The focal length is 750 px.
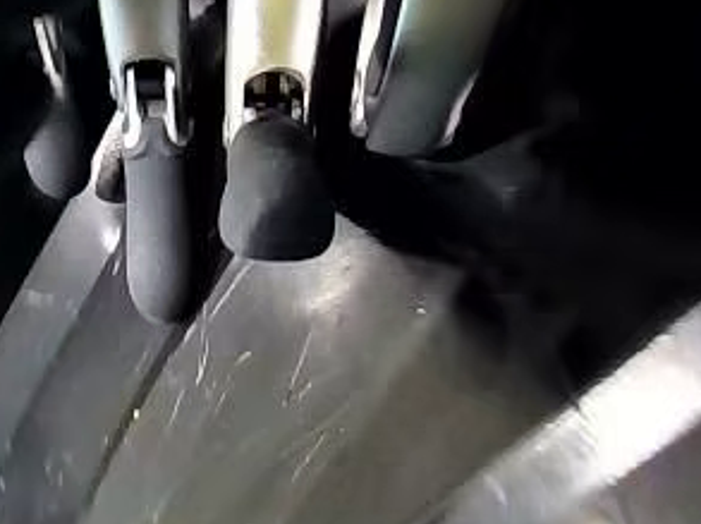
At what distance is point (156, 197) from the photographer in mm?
128

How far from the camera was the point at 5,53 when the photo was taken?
5.8cm

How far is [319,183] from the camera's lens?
0.360 ft

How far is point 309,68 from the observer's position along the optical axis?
11.9 cm

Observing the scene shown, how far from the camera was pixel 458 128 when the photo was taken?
0.116 m

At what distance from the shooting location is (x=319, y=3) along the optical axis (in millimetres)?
112

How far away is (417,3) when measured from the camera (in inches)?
3.48
